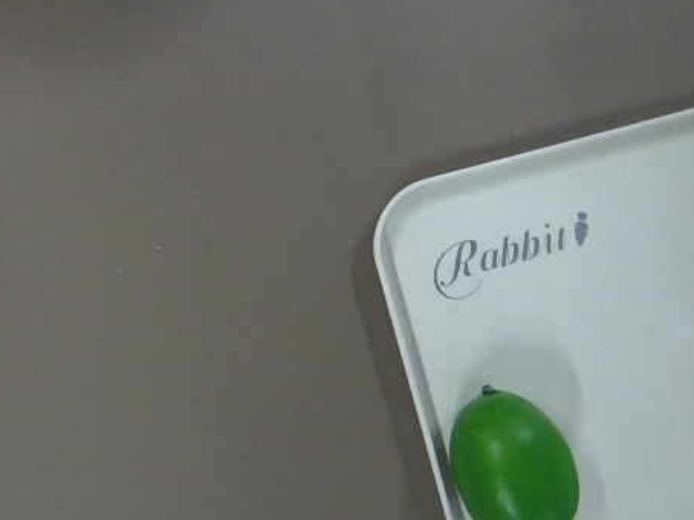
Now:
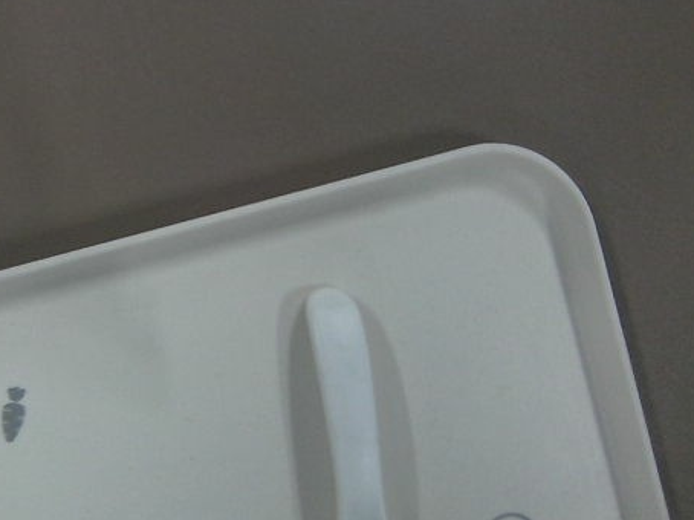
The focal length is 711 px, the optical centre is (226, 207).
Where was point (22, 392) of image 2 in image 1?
[585, 215]
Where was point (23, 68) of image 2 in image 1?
[573, 19]
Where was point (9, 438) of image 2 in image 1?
[580, 243]
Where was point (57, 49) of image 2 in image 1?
[591, 9]
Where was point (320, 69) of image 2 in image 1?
out of view
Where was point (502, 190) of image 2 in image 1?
out of view
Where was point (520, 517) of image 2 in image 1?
out of view
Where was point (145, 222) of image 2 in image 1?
[649, 113]
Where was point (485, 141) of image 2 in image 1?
out of view
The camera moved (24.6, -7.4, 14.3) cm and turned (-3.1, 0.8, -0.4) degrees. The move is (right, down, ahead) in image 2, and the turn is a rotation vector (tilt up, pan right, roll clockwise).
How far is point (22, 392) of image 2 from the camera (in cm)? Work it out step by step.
Match in image 1: (585, 215)
Lens distortion: small
Without the rotation = (585, 215) rotated by (3.1, -0.8, 0.4) degrees = (573, 179)
Shift in x = 573 - 22 = 551 px
Pixels from centre = 573 - 226 = 347 px
Depth = (focal length × move right - pixels from centre × move ahead) / shift = (711 × 24.6 - 347 × 14.3) / 551 = (17490.6 - 4962.1) / 551 = 12528.5 / 551 = 22.7 cm
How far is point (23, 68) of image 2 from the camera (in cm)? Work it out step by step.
Match in image 1: (573, 19)
Lens distortion: small
Without the rotation = (573, 19) rotated by (3.1, -0.8, 0.4) degrees = (568, -19)
Shift in x = 568 - 23 = 545 px
Pixels from centre = 568 - 226 = 342 px
Depth = (focal length × move right - pixels from centre × move ahead) / shift = (711 × 24.6 - 342 × 14.3) / 545 = (17490.6 - 4890.6) / 545 = 12600 / 545 = 23.1 cm
